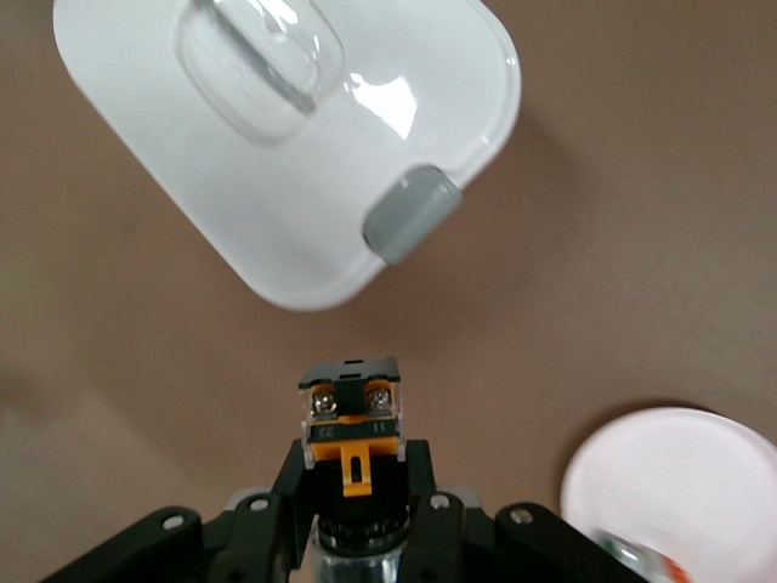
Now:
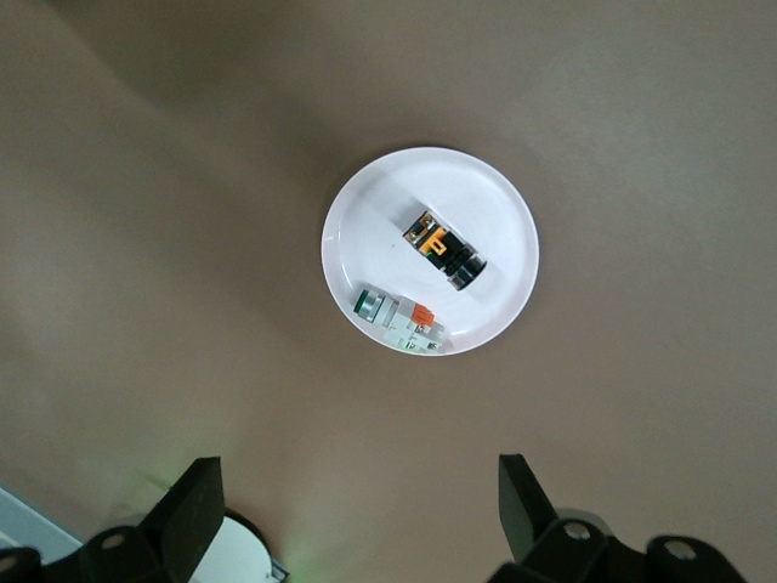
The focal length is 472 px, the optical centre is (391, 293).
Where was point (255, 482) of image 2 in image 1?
out of view
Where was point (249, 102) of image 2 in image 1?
[488, 362]
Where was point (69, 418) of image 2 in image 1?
out of view
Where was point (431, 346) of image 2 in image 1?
out of view
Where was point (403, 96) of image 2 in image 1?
[638, 358]
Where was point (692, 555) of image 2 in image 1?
on the gripper
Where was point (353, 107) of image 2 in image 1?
[589, 367]
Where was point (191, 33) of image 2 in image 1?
[439, 307]
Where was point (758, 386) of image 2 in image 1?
out of view
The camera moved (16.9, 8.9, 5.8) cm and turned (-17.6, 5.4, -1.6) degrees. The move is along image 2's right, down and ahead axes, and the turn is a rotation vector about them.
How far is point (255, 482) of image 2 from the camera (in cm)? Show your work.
In image 1: out of view, so can't triangulate
Depth by eye ≈ 55.0 cm
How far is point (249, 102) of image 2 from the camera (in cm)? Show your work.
In image 1: (488, 362)
Lens distortion: small
Corrected for the turn = (488, 362) rotated by (17.6, -5.4, 1.6) degrees = (442, 218)
Disparity in x = 442 - 249 = 193 px
Pixels from centre = 442 - 391 = 51 px
Depth = (focal length * move right - pixels from centre * move ahead) / disparity = (472 * 16.9 - 51 * 5.8) / 193 = (7976.8 - 295.8) / 193 = 7681 / 193 = 39.8 cm
